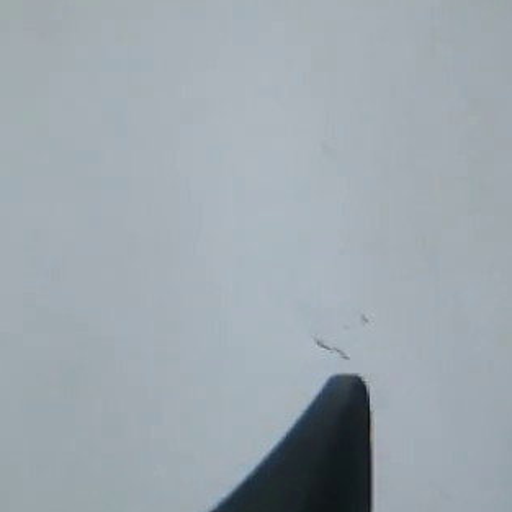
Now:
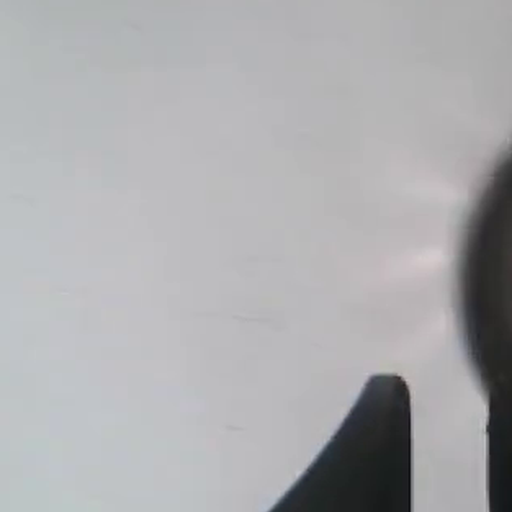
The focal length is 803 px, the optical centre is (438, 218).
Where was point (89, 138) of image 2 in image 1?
out of view
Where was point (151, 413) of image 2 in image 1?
[511, 309]
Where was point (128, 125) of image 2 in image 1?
out of view
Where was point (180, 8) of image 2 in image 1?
out of view
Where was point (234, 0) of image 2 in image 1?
out of view
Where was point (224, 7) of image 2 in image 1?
out of view
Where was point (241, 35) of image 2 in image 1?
out of view
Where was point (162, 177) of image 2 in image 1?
out of view
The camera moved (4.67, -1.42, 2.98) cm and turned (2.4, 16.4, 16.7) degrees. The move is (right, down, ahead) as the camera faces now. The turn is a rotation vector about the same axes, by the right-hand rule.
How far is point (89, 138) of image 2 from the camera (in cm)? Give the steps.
Match in image 1: out of view, so can't triangulate
Depth by eye ≈ 26.3 cm
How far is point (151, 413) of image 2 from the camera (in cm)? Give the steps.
Match in image 1: (511, 309)
Lens distortion: small
Without the rotation = (511, 309) rotated by (-2.4, -16.4, -16.7) degrees = (311, 353)
Disparity in x = 311 - 151 = 160 px
Pixels from centre = 311 - 438 = -127 px
Depth = (focal length · move right - pixels from centre · move ahead) / disparity = (803 · 4.67 - (-127) · 2.98) / 160 = (3750.01 - (-378.46)) / 160 = 4128.47 / 160 = 25.8 cm
